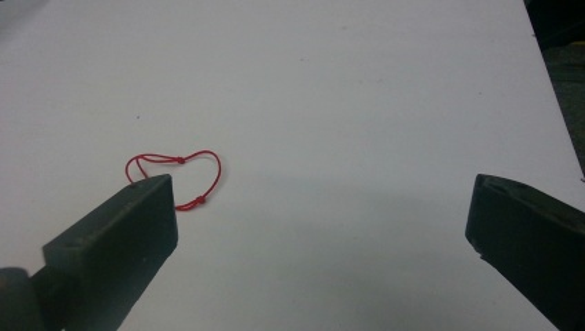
<question>Tell me the distance from the viewpoint to the surface at (443, 64).
[A] 0.221 m
[B] 0.047 m
[C] 0.101 m</question>
<answer>[A]</answer>
<question>If I'm looking through this camera, how far away is the surface at (462, 175)?
[A] 0.282 m
[B] 0.476 m
[C] 0.806 m
[D] 0.166 m</question>
<answer>[D]</answer>
<question>Could you estimate how far the surface at (129, 149) is from the camera?
[A] 0.210 m
[B] 0.418 m</question>
<answer>[A]</answer>
<question>If I'm looking through this camera, how far away is the surface at (220, 244)?
[A] 0.080 m
[B] 0.324 m
[C] 0.161 m</question>
<answer>[C]</answer>
<question>Seen from the camera, which is farther off, the surface at (106, 144) or the surface at (462, 167)?
[A] the surface at (106, 144)
[B] the surface at (462, 167)</question>
<answer>[A]</answer>
<question>Could you estimate how far the surface at (385, 124) is from the camera?
[A] 0.195 m
[B] 0.531 m
[C] 0.321 m</question>
<answer>[A]</answer>
